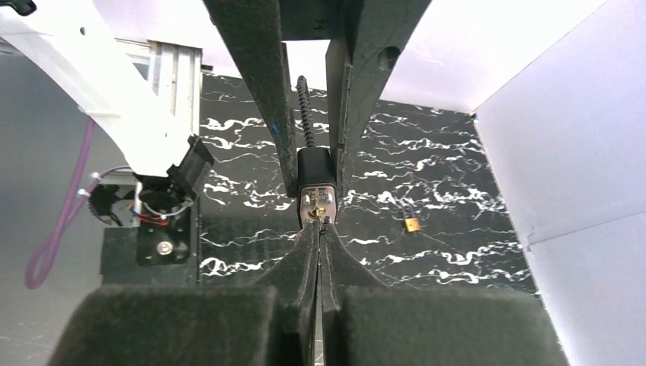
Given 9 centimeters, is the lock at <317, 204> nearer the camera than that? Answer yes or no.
No
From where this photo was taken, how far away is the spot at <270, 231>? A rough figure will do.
Approximately 55 centimeters
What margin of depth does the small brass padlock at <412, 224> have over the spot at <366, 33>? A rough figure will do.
Approximately 56 centimeters
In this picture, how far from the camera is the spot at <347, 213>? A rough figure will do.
Approximately 62 centimeters
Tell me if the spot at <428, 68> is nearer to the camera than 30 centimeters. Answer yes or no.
No
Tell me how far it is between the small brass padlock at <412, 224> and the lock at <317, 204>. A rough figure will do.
Approximately 54 centimeters
